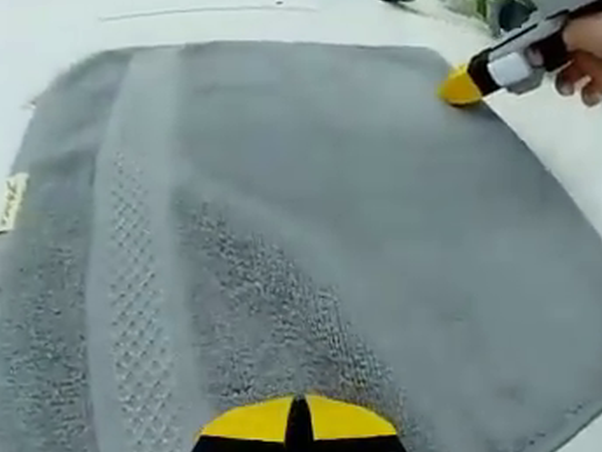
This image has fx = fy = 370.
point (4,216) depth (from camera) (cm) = 15
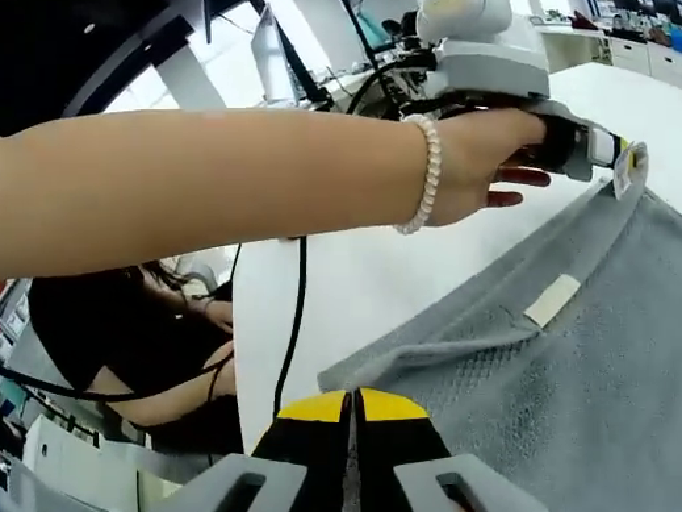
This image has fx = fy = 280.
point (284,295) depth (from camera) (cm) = 29
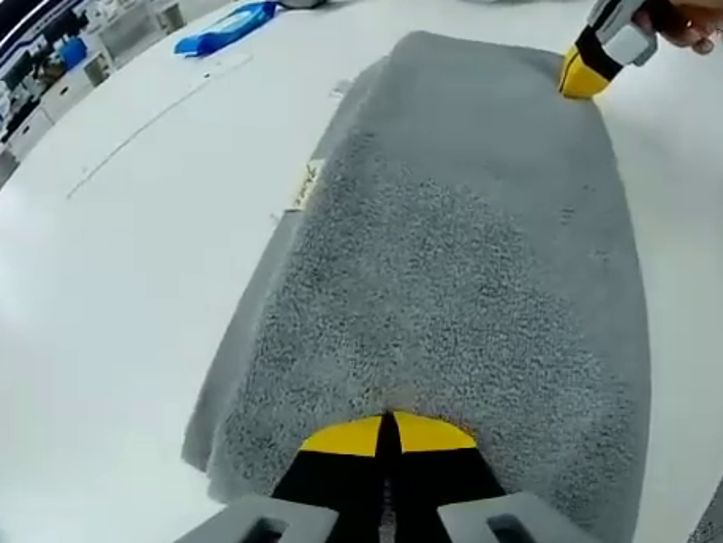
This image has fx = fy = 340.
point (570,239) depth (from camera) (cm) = 13
